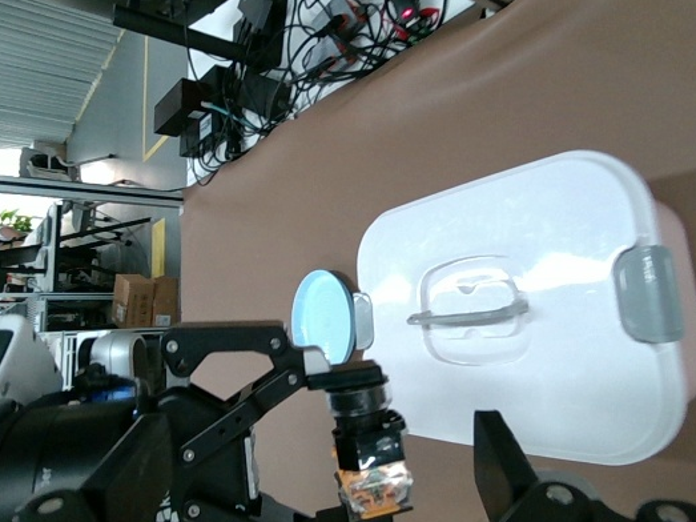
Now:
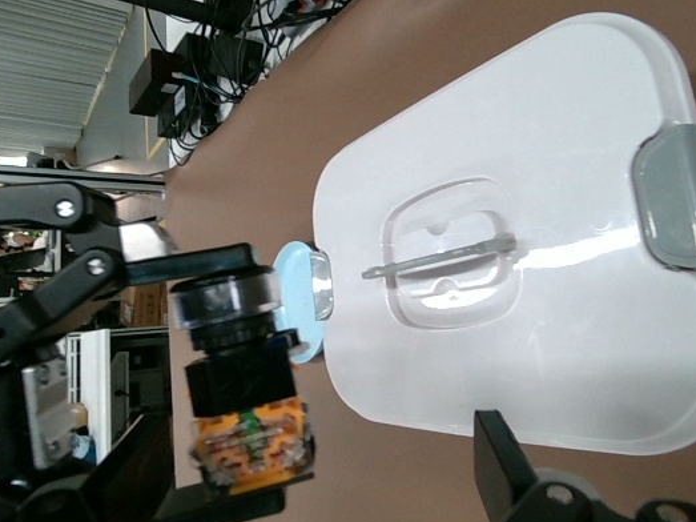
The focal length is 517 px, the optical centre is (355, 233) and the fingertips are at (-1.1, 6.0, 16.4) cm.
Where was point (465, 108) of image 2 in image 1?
[492, 202]
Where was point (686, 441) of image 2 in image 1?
[642, 456]
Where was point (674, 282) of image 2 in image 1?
[638, 349]
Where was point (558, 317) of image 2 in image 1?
[558, 366]
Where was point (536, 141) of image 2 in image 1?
[547, 237]
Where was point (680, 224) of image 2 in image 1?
[644, 312]
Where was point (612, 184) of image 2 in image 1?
[600, 277]
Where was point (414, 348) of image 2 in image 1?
[444, 377]
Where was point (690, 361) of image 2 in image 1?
[647, 403]
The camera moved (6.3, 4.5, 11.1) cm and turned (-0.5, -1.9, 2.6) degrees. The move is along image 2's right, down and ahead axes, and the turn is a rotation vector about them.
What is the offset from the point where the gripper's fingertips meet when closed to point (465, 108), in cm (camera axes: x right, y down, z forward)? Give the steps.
Same point in image 1: (492, 202)
Lens distortion: small
Corrected for the turn = (492, 202) rotated by (0.5, 1.9, -2.6) degrees = (509, 191)
Parallax in y = 191 - 108 = 83 px
Pixels from centre = 191 - 233 = -42 px
Depth = (focal length × move down - pixels from centre × move ahead) / parallax = (517 × 4.5 - (-42) × 11.1) / 83 = (2326.5 - (-466.2)) / 83 = 2792.7 / 83 = 33.6 cm
Right of the camera = (x - centre x) × depth / focal length = (465 - 355) × 33.6 / 517 = 7.1 cm
Down from the camera = (y - centre y) × depth / focal length = (108 - 233) × 33.6 / 517 = -8.1 cm
From the fingertips = (right, down, depth) - fingertips = (7.1, -8.1, 33.6) - (-1.1, 6.0, 16.4) = (8.2, -14.1, 17.2) cm
Between the fingers? no
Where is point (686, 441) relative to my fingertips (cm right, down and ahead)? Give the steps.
Same point in image 1: (642, 456)
Lens distortion: small
Corrected for the turn = (642, 456) rotated by (0.5, 1.9, -2.6) degrees = (674, 441)
Parallax in x = 674 - 686 = -12 px
Pixels from centre = 674 - 355 = 319 px
Depth = (focal length × move right - pixels from centre × move ahead) / parallax = (517 × 6.3 - 319 × 11.1) / (-12) = (3257.1 - 3540.9) / (-12) = -283.8 / (-12) = 23.7 cm
Right of the camera ≈ 15.4 cm
Down from the camera ≈ 9.7 cm
From the fingertips = (right, down, depth) - fingertips = (15.4, 9.7, 23.7) - (-1.1, 6.0, 16.4) = (16.5, 3.7, 7.3) cm
Between the fingers? no
